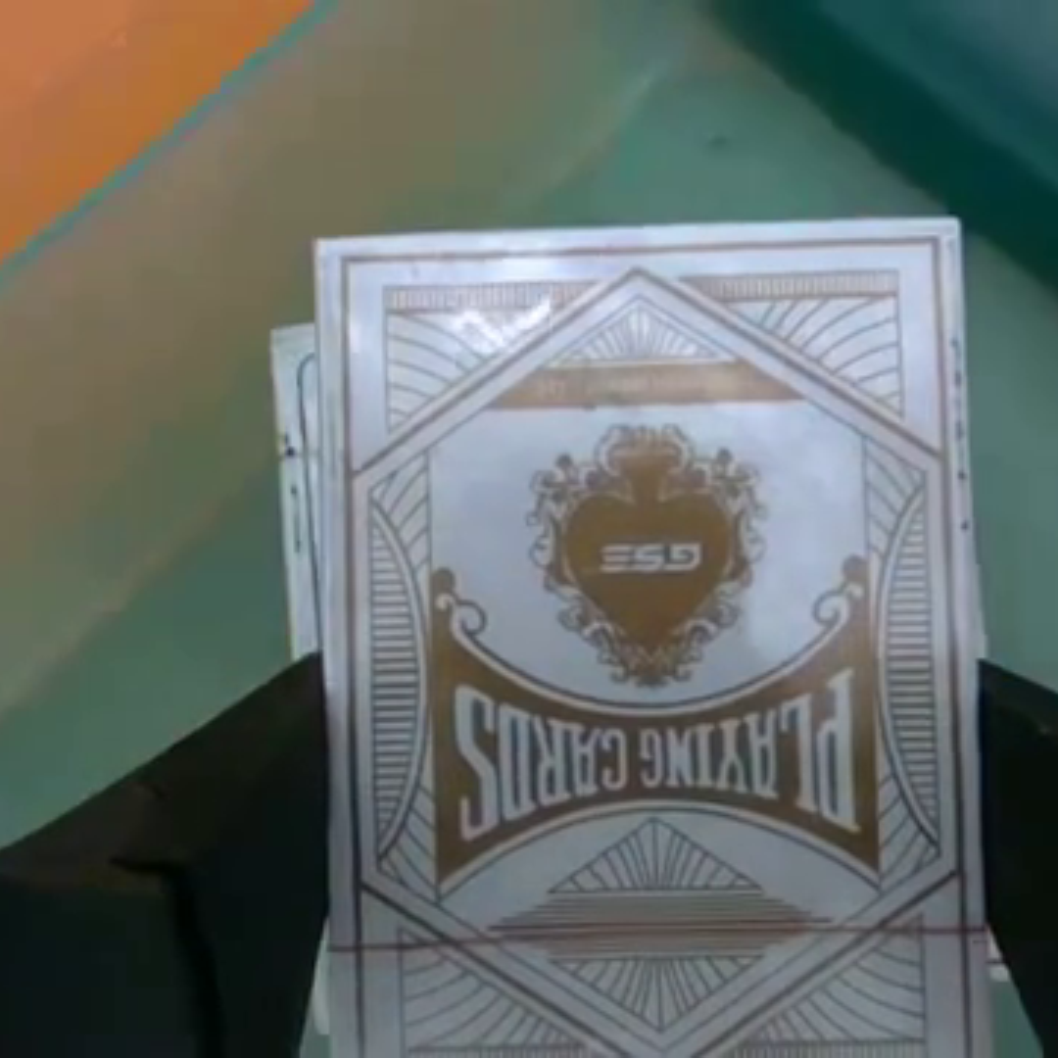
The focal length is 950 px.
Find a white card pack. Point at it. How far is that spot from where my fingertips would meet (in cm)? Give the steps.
Where the fingertips would meet: at (647, 696), depth ≈ 10.9 cm
White card pack: at (639, 592), depth ≈ 9.9 cm
Ahead = object depth - fingertip depth = 9.9 - 10.9 = -1.0 cm
Right of the fingertips ≈ -0.2 cm
Down from the fingertips ≈ -1.2 cm
Total distance = sqrt(ahead^2 + right^2 + down^2) = sqrt((-1.0)^2 + (-0.2)^2 + (-1.2)^2) = 1.6 cm
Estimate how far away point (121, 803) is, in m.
0.070
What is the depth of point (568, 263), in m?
0.105
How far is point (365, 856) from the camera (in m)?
0.094
